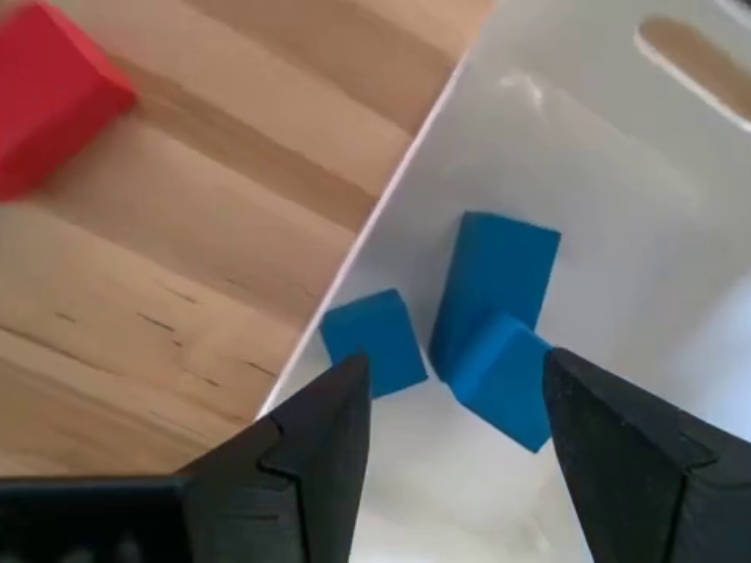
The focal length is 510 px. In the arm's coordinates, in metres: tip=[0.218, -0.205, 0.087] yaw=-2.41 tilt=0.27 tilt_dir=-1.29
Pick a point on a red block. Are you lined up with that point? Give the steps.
Red block: at (10, 103)
Going straight down, the gripper lands at: (412, 300)
Offset right in the image ≈ -0.126 m
Offset up in the image ≈ 0.066 m
Image right, in the arm's axes = (cos(yaw), sin(yaw)) = (cos(-2.41), sin(-2.41)) = (-0.744, -0.668)
Image up, in the arm's axes = (-sin(yaw), cos(yaw)) = (0.668, -0.744)
Move = offset right × image right + offset up × image up = -0.126 × (-0.744, -0.668) + 0.066 × (0.668, -0.744) = (0.138, 0.035) m
Goal = tip + move = (0.218, -0.205) + (0.138, 0.035) = (0.356, -0.170) m
Length of the move = √(0.138² + 0.035²) = 0.142 m
Lined up (within 0.02 m)? 0.142 ≥ 0.02, so no
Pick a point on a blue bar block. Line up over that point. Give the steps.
Blue bar block: at (365, 327)
Going straight down, the gripper lands at: (412, 300)
Offset right in the image ≈ -0.020 m
Offset up in the image ≈ -0.005 m
Image right, in the arm's axes = (cos(yaw), sin(yaw)) = (cos(-2.41), sin(-2.41)) = (-0.744, -0.668)
Image up, in the arm's axes = (-sin(yaw), cos(yaw)) = (0.668, -0.744)
Move = offset right × image right + offset up × image up = -0.020 × (-0.744, -0.668) + (-0.005) × (0.668, -0.744) = (0.012, 0.017) m
Goal = tip + move = (0.218, -0.205) + (0.012, 0.017) = (0.230, -0.188) m
Length of the move = √(0.012² + 0.017²) = 0.021 m
Lined up already (within 0.02 m)? 0.021 ≥ 0.02, so no
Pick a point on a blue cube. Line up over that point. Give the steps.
Blue cube: at (496, 383)
Going straight down, the gripper lands at: (412, 300)
Offset right in the image ≈ 0.024 m
Offset up in the image ≈ -0.023 m
Image right, in the arm's axes = (cos(yaw), sin(yaw)) = (cos(-2.41), sin(-2.41)) = (-0.744, -0.668)
Image up, in the arm's axes = (-sin(yaw), cos(yaw)) = (0.668, -0.744)
Move = offset right × image right + offset up × image up = 0.024 × (-0.744, -0.668) + (-0.023) × (0.668, -0.744) = (-0.033, 0.001) m
Goal = tip + move = (0.218, -0.205) + (-0.033, 0.001) = (0.185, -0.204) m
Length of the move = √((-0.033)² + 0.001²) = 0.033 m
Lined up already (within 0.02 m)? 0.033 ≥ 0.02, so no
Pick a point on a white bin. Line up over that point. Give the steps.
White bin: at (729, 268)
Going straight down, the gripper lands at: (412, 300)
Offset right in the image ≈ 0.134 m
Offset up in the image ≈ 0.013 m
Image right, in the arm's axes = (cos(yaw), sin(yaw)) = (cos(-2.41), sin(-2.41)) = (-0.744, -0.668)
Image up, in the arm's axes = (-sin(yaw), cos(yaw)) = (0.668, -0.744)
Move = offset right × image right + offset up × image up = 0.134 × (-0.744, -0.668) + 0.013 × (0.668, -0.744) = (-0.091, -0.099) m
Goal = tip + move = (0.218, -0.205) + (-0.091, -0.099) = (0.127, -0.304) m
Length of the move = √((-0.091)² + (-0.099)²) = 0.134 m
Lined up already (within 0.02 m)? 0.134 ≥ 0.02, so no
